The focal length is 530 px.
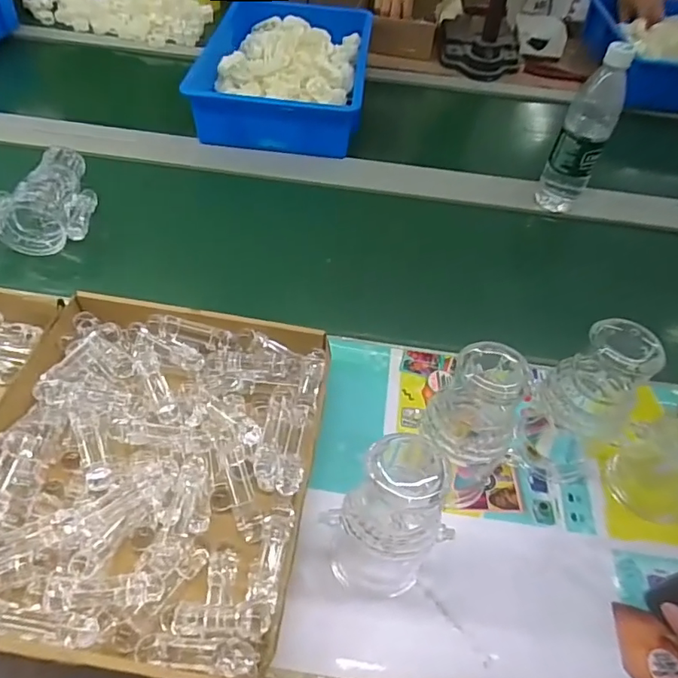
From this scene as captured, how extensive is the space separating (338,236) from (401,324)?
0.710 ft

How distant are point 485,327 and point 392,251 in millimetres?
231

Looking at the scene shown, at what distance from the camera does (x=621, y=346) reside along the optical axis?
1.397 feet

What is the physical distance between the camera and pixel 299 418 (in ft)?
1.60

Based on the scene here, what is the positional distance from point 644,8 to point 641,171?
1.116ft

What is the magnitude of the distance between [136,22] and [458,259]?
0.84 meters

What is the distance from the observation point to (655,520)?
0.51 m

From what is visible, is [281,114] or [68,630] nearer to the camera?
[68,630]

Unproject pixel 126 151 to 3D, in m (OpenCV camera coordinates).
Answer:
(-0.405, -0.356, 1.001)

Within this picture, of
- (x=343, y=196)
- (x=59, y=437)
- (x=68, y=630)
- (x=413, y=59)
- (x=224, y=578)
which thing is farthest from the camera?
(x=413, y=59)

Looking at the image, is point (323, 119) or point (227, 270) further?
point (227, 270)

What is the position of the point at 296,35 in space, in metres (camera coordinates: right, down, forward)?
(-0.077, -0.547, 0.946)

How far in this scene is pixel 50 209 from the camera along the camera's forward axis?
0.67m

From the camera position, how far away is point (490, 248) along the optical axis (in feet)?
2.89

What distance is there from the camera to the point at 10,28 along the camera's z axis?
1.08 m

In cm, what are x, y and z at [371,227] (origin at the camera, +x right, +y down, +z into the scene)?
(6.2, -21.5, 101.6)

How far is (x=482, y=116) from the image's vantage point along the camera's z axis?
4.119ft

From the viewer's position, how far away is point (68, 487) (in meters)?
0.47

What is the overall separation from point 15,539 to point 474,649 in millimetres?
375

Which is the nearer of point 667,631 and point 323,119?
point 667,631

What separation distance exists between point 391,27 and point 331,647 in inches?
46.76

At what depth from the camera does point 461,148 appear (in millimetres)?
1349

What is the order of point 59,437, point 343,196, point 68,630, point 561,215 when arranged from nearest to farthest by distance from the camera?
point 68,630, point 59,437, point 561,215, point 343,196
